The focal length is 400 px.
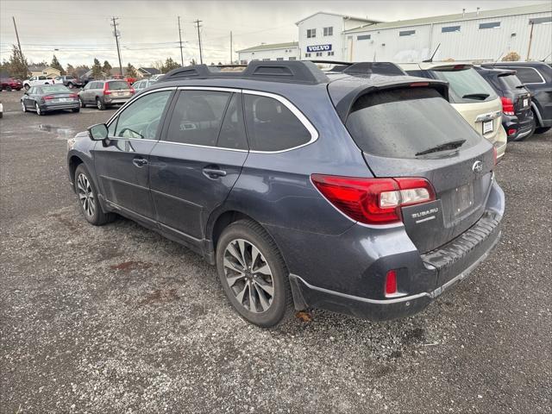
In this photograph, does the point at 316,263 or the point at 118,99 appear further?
the point at 118,99

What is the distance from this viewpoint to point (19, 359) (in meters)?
2.67

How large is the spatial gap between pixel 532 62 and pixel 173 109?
1020cm

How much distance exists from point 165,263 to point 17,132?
44.1 feet

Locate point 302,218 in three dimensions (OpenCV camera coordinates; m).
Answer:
(0.16, 0.07, 2.36)

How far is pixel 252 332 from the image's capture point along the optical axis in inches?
115

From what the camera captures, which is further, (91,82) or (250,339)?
(91,82)

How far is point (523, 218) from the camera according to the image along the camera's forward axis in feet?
16.2

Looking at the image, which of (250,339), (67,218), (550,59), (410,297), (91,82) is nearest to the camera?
(410,297)

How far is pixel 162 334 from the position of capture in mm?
2910

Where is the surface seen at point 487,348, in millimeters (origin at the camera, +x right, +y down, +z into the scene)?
(1436, 962, 2709)

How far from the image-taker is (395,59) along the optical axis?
154 feet

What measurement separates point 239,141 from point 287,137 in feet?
1.46

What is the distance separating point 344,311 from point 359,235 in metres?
0.54

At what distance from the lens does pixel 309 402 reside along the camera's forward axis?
230 centimetres

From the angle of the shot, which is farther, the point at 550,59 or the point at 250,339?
the point at 550,59

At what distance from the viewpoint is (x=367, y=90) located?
245 cm

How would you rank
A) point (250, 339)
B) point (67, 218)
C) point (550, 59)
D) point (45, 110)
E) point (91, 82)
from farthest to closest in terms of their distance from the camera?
point (550, 59) → point (91, 82) → point (45, 110) → point (67, 218) → point (250, 339)

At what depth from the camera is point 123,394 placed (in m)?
2.37

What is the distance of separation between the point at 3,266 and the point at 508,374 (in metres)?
4.45

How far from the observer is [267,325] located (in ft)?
9.41

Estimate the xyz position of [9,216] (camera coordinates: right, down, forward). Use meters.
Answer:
(-3.65, 0.14, 5.46)

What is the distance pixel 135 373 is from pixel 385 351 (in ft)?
5.42
